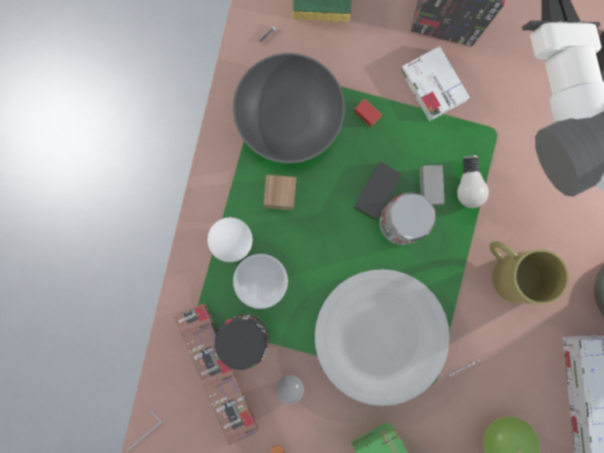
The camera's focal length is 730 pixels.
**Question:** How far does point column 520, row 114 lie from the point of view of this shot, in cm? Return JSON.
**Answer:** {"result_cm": 115.9}

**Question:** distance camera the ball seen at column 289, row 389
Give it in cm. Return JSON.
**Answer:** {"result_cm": 107.1}

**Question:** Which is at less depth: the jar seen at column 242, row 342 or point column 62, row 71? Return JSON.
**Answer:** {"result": "jar seen at column 242, row 342"}

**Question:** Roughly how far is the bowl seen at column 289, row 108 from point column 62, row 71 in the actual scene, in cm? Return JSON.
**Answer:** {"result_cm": 111.5}

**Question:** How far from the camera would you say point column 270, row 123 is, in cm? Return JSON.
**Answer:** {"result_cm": 114.1}

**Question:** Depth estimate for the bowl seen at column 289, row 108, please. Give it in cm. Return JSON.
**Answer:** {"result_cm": 114.4}

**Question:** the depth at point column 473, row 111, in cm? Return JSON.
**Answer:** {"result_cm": 115.7}

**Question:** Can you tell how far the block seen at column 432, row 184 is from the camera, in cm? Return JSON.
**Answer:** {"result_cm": 111.0}

